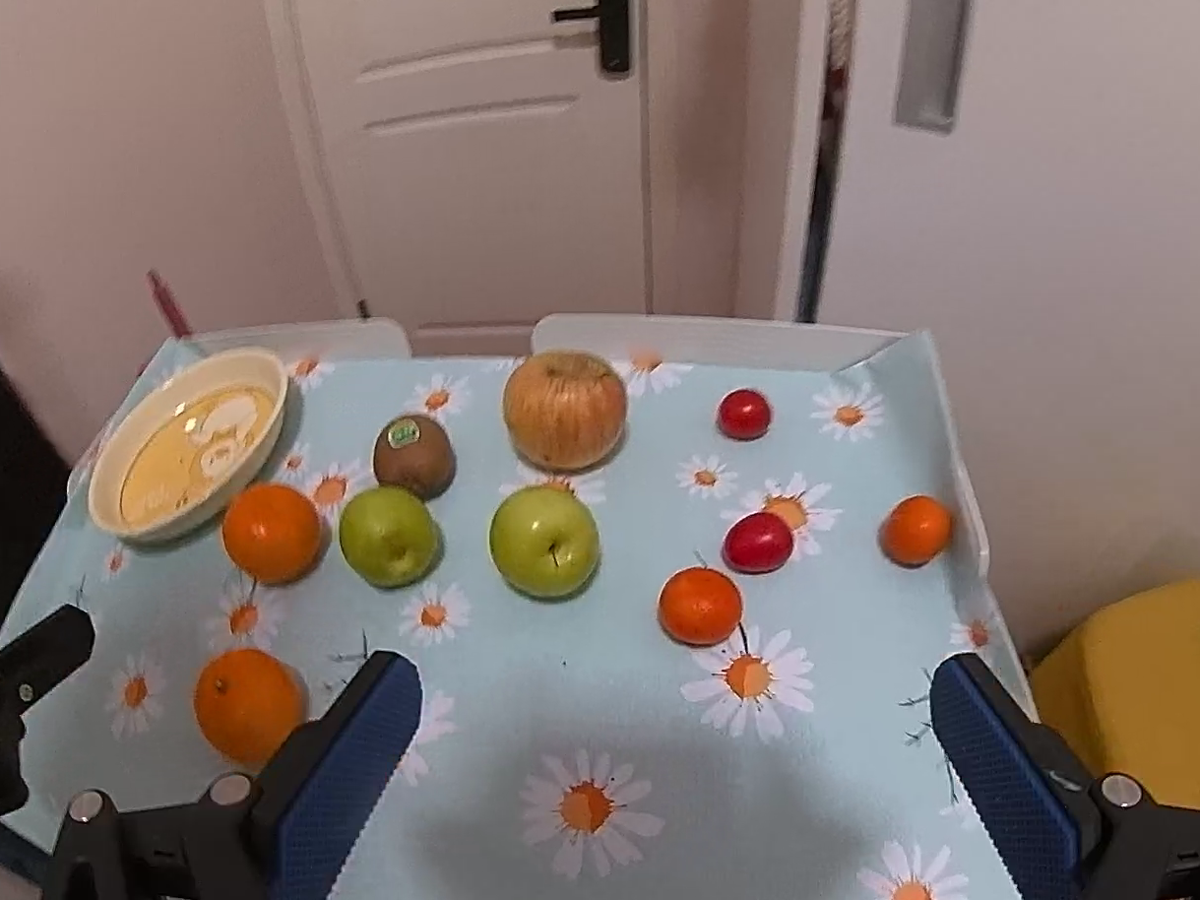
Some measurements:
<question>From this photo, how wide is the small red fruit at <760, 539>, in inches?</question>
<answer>1.4 in.</answer>
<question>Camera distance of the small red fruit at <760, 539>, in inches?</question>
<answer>11.7 in.</answer>
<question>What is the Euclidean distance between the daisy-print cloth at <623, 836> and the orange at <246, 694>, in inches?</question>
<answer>7.1 in.</answer>
